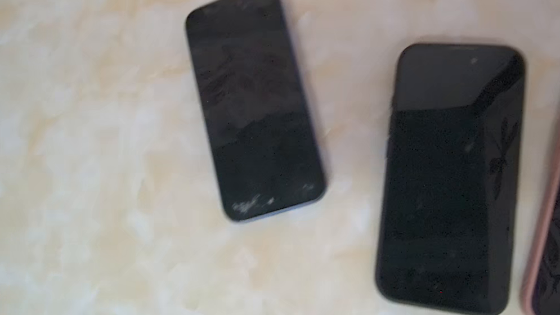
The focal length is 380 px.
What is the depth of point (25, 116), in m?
0.295
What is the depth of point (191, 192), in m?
0.262
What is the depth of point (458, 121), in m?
0.228
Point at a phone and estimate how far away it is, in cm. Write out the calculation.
Position in the image: (255, 100)
Opposite edges: (203, 114), (304, 89)
Apparent size = √((304 − 203)² + (114 − 89)²) = 104 px
True size ≈ 7.0 cm
Depth = focal length × true size / apparent size = 380 × 7.0 / 104 = 25.6 cm
